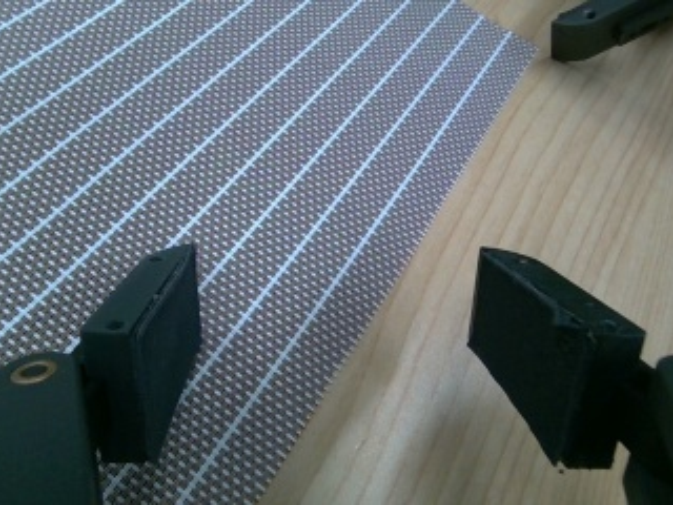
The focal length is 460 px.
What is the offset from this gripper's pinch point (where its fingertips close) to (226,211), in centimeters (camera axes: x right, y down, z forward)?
(-2.9, -1.8, 0.4)

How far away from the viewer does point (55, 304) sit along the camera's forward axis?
0.10m

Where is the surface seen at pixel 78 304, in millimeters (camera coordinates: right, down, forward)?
(-58, 12, 98)

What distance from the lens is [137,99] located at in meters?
0.12

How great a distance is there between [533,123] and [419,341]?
9.8 cm

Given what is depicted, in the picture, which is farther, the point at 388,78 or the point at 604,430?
the point at 388,78

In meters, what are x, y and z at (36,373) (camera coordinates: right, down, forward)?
(-0.043, 0.017, 0.062)

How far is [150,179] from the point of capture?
0.11m

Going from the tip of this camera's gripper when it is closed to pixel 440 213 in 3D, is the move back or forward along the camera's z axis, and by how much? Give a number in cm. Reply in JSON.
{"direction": "forward", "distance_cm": 2.6}

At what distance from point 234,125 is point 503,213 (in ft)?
0.29

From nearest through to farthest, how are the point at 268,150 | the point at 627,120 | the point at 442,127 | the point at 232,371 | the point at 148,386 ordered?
the point at 148,386 < the point at 232,371 < the point at 268,150 < the point at 442,127 < the point at 627,120

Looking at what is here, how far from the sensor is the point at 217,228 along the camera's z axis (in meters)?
0.12

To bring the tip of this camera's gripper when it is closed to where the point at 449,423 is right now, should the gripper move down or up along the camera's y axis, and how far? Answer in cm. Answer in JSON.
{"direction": "down", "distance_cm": 3.5}

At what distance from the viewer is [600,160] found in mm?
173

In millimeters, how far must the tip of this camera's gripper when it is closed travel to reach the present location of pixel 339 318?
10

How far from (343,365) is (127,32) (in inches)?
4.47

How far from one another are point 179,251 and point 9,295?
44mm

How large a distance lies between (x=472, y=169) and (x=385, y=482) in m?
0.10

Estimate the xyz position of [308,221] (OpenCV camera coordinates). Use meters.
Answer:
(-0.008, -0.008, 0.125)

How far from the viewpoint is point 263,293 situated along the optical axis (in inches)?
4.44

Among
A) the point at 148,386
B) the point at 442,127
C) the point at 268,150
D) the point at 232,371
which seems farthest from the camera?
the point at 442,127

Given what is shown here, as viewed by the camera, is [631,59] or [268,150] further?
[631,59]

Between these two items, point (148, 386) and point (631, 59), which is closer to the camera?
point (148, 386)

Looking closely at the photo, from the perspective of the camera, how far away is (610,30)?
0.17 metres

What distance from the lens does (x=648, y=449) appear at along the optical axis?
0.215 feet

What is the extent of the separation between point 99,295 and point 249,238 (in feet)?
0.12

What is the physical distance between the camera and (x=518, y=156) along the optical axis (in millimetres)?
161
